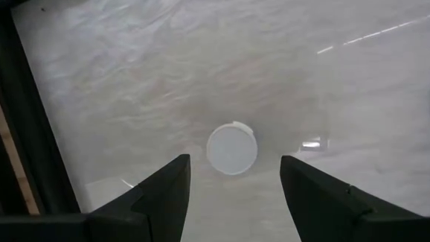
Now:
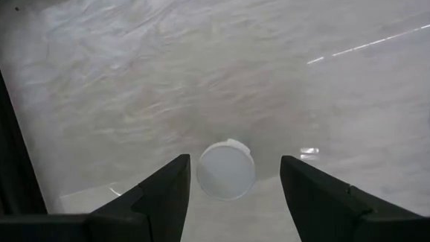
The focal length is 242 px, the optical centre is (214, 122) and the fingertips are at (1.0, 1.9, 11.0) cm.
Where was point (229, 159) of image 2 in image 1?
[235, 139]
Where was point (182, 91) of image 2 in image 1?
[192, 81]
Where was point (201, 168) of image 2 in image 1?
[209, 149]
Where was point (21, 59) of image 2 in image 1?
[48, 55]
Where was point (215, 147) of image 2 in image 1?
[222, 128]
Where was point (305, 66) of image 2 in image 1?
[307, 57]
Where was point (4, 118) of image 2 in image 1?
[34, 108]
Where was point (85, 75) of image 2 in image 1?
[105, 68]
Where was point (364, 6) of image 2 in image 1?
[363, 0]
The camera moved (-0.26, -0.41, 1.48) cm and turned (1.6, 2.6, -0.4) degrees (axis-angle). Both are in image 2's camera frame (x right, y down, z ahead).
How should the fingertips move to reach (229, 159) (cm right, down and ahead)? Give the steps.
In image 1: (235, 139)
Lens distortion: small
Without the rotation = (235, 139) rotated by (-1.6, -2.6, 0.4) degrees = (224, 146)
Shift in y = 146 - 159 = -13 px
Pixels from centre = 146 - 122 = 24 px
Depth = (focal length * move down - pixels from centre * move ahead) / shift = (242 * (-0.41) - 24 * 1.48) / (-13) = (-99.22 - 35.52) / (-13) = -134.74 / (-13) = 10.4 cm
Right of the camera = (x - centre x) * depth / focal length = (229 - 214) * 10.4 / 242 = 0.6 cm
Down from the camera = (y - centre y) * depth / focal length = (159 - 122) * 10.4 / 242 = 1.6 cm
From the fingertips = (right, down, depth) - fingertips = (0.6, 1.6, 10.4) - (1.0, 1.9, 11.0) = (-0.4, -0.3, -0.6) cm
Between the fingers? yes
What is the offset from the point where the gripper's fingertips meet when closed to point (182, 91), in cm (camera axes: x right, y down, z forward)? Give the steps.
In image 1: (192, 81)
Lens distortion: small
Without the rotation = (192, 81) rotated by (-1.6, -2.6, 0.4) degrees = (181, 88)
Shift in y = 88 - 91 = -3 px, too small to triangulate
Depth ~ 16.8 cm
Right of the camera = (x - centre x) * depth / focal length = (182 - 214) * 16.8 / 242 = -2.2 cm
Down from the camera = (y - centre y) * depth / focal length = (91 - 122) * 16.8 / 242 = -2.2 cm
From the fingertips = (right, down, depth) - fingertips = (-2.2, -2.2, 16.8) - (1.0, 1.9, 11.0) = (-3.2, -4.1, 5.8) cm
Between the fingers? no
